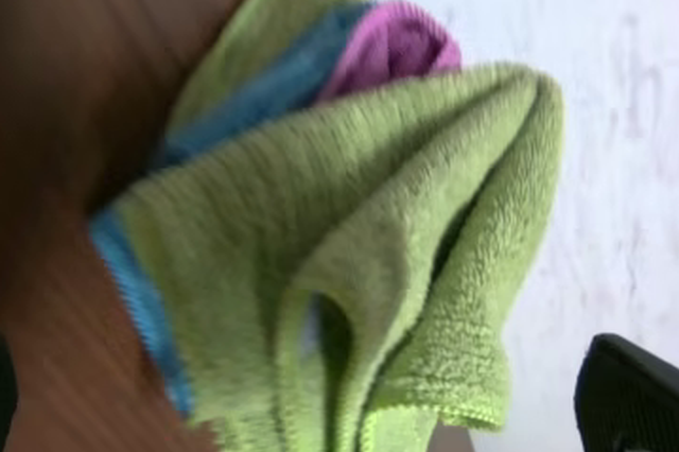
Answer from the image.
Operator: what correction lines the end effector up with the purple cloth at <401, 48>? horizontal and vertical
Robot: 0.04 m to the right and 0.01 m up
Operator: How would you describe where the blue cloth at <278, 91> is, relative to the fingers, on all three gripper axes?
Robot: 0.00 m to the left, 0.00 m up and 0.11 m forward
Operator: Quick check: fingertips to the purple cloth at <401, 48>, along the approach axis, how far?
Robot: 0.14 m
